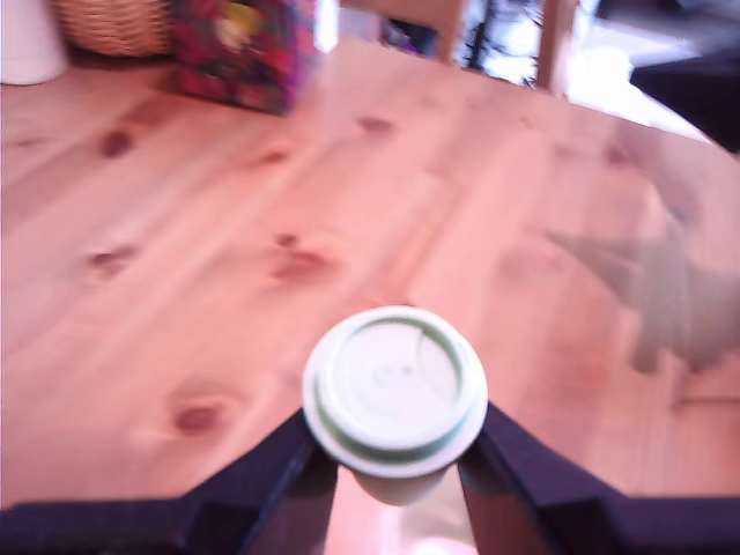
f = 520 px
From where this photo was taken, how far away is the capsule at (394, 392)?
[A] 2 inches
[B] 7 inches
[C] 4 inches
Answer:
C
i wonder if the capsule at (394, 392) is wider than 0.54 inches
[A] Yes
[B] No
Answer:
A
